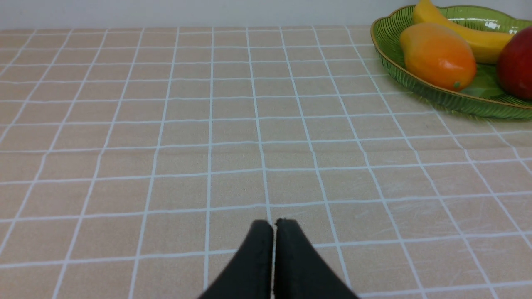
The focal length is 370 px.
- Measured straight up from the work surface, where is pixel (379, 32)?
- 2.7cm.
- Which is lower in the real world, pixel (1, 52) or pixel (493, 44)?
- Pixel (1, 52).
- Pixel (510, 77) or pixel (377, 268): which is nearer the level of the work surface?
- Pixel (377, 268).
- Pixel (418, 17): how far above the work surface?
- 3.6cm.
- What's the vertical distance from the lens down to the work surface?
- 23.0cm.
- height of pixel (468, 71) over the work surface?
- 3.9cm.
